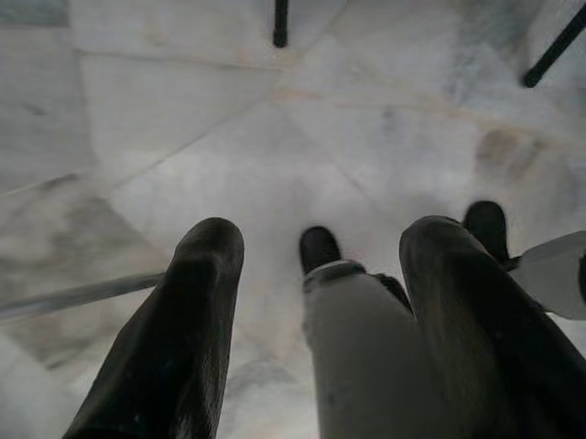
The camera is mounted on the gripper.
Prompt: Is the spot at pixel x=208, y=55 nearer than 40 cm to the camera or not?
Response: No

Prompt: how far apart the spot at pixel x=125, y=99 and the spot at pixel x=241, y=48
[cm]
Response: 21 cm

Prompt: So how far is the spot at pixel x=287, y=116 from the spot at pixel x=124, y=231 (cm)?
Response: 34 cm

